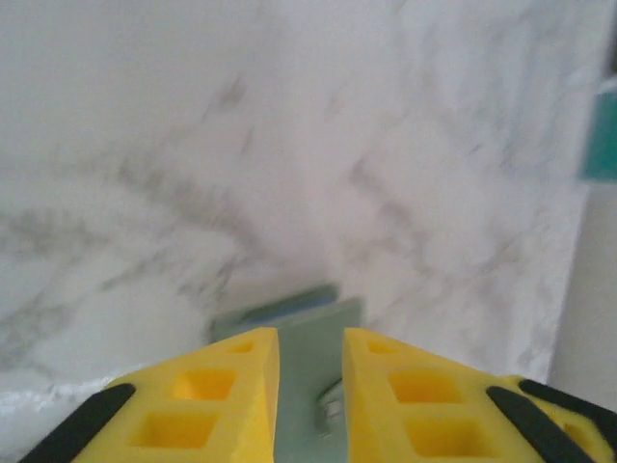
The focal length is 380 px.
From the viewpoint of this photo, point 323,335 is 174 millimetres away.
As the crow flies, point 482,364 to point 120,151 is 397 millimetres.
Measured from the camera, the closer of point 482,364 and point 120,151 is point 120,151.
